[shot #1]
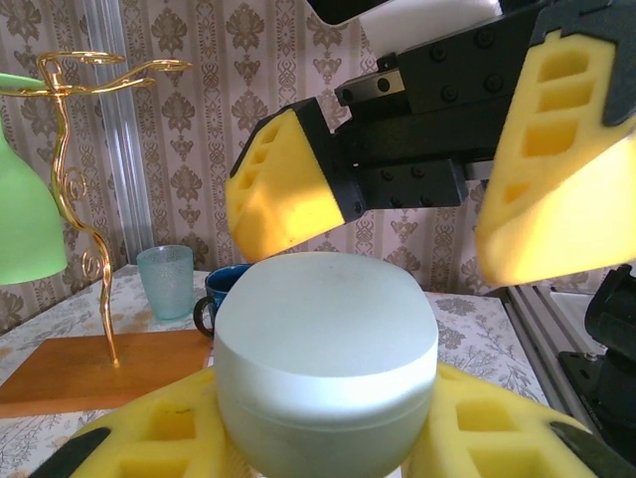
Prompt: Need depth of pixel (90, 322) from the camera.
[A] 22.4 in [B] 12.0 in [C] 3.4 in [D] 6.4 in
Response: [A]

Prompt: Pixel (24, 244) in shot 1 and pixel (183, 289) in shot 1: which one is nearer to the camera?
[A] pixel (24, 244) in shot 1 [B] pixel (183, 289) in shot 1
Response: [A]

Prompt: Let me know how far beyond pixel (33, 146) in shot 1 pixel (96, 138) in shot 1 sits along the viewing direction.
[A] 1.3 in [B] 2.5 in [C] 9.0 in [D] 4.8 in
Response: [D]

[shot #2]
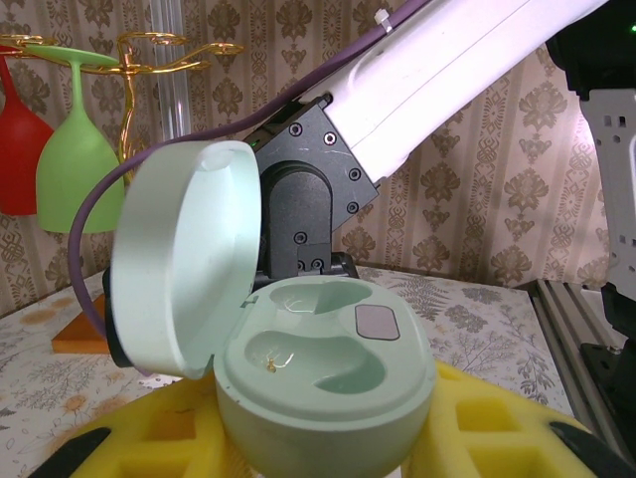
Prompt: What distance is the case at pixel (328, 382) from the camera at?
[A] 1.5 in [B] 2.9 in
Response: [B]

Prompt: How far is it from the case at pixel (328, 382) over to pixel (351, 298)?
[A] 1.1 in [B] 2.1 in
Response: [A]

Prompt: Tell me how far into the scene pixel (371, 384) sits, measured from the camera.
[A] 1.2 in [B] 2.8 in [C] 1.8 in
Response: [B]

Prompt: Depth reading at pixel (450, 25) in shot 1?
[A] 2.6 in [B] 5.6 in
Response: [B]

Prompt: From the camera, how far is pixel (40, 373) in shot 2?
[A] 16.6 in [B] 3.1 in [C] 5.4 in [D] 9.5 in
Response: [A]

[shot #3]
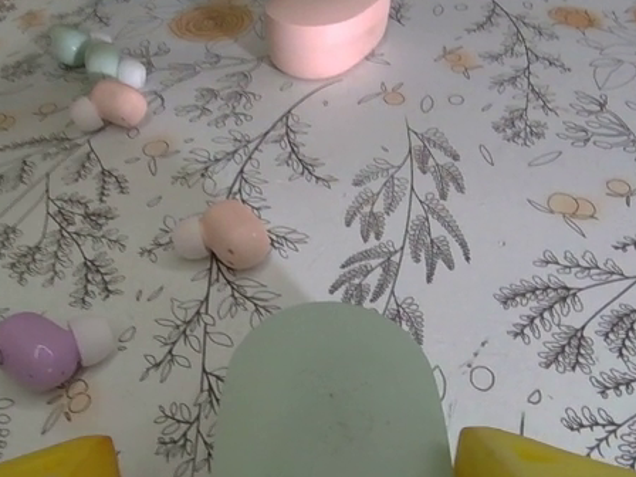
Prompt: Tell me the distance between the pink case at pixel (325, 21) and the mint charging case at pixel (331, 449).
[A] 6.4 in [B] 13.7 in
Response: [A]

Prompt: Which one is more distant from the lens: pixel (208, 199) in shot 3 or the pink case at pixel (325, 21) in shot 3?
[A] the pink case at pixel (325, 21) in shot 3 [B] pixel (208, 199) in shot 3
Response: [A]

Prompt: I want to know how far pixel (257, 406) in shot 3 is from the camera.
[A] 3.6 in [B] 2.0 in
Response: [A]

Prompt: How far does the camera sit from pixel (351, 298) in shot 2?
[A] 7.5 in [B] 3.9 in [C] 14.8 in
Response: [B]

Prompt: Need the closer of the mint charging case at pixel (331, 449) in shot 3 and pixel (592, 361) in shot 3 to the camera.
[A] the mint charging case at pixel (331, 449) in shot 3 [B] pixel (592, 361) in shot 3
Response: [A]

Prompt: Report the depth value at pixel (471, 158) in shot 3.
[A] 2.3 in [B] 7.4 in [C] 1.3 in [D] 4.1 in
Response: [B]

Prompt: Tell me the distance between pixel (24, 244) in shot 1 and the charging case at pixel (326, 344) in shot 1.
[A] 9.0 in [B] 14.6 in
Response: [B]

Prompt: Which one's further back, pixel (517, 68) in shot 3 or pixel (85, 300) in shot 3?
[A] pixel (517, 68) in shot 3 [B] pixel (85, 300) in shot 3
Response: [A]

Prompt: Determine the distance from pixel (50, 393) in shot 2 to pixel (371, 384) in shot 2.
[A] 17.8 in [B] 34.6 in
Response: [A]

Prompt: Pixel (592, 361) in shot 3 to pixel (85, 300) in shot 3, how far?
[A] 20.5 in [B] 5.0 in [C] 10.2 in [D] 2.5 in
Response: [B]

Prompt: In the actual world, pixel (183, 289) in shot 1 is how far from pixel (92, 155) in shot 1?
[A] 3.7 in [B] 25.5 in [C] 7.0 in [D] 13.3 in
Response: [D]

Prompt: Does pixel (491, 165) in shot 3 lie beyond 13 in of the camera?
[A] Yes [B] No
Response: [B]

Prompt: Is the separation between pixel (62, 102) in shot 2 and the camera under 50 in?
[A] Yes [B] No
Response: [A]

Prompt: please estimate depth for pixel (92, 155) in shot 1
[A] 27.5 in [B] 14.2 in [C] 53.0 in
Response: [A]

